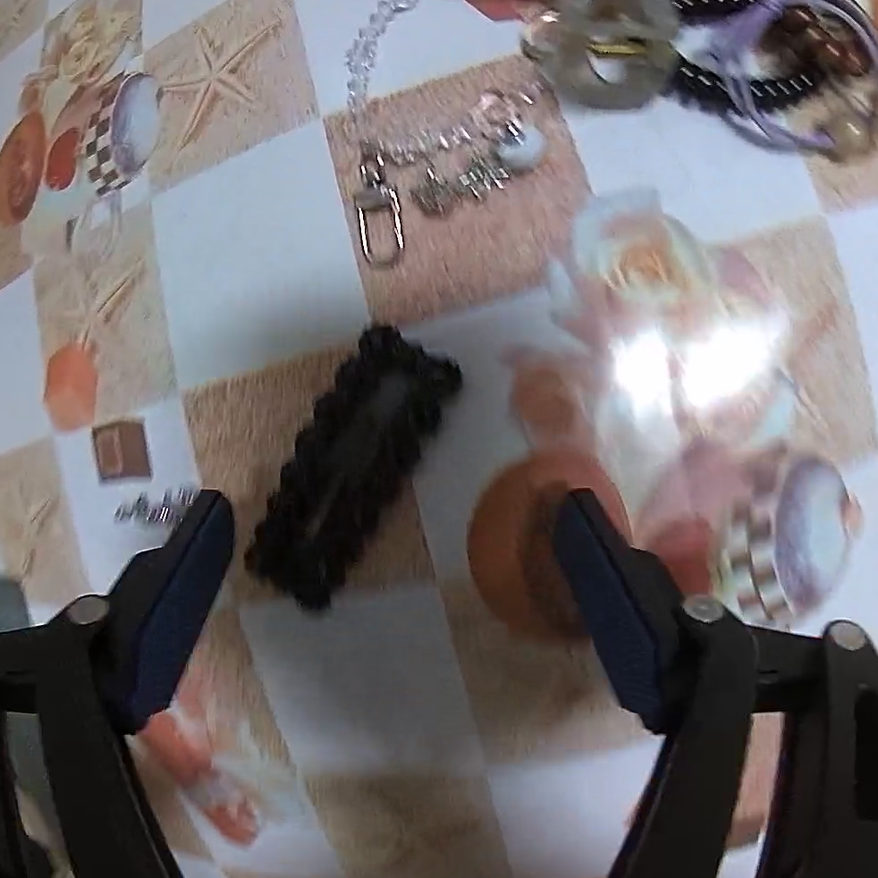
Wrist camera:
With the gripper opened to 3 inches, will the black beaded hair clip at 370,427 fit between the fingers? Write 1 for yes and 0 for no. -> 1
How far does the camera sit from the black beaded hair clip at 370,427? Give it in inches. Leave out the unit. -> 5.3
